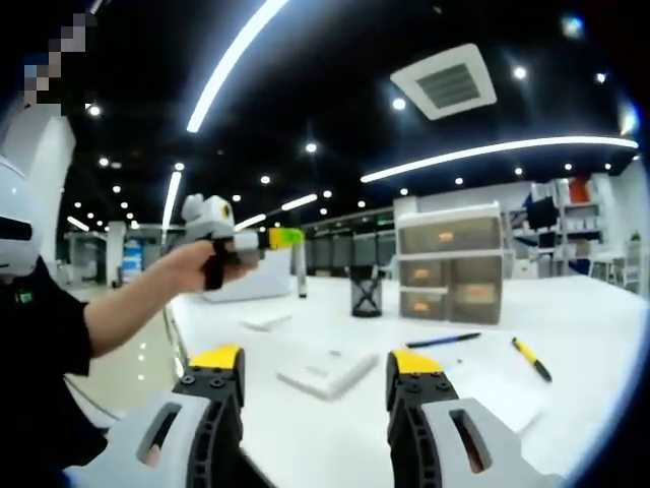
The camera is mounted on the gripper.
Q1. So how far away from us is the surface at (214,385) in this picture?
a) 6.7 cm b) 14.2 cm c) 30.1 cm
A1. a

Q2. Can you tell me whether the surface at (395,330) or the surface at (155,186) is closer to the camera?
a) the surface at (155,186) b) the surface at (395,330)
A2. b

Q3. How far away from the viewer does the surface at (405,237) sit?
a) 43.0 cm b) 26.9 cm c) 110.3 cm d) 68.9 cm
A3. a

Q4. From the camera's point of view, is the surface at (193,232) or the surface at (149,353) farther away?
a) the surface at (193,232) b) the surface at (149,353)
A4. b

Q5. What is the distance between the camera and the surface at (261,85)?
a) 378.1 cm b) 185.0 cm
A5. b

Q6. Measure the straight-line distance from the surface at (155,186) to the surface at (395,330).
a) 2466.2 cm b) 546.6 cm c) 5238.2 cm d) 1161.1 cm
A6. b

